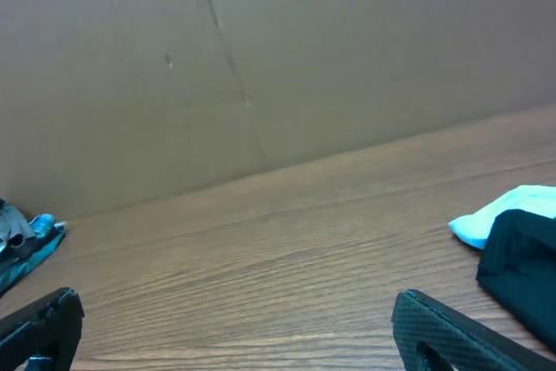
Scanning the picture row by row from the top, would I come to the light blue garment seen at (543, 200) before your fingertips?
Yes.
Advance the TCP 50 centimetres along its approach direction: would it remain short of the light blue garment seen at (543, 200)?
No.
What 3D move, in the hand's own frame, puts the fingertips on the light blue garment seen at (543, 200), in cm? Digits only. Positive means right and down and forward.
+30.0, +7.9, +22.1
